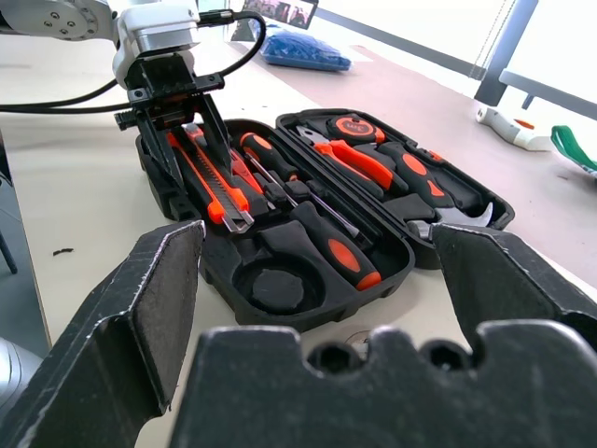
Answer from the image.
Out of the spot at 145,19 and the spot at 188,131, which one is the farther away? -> Probably the spot at 188,131.
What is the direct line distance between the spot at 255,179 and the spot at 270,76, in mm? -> Best guess: 383mm.
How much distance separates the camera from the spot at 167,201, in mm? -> About 272mm.
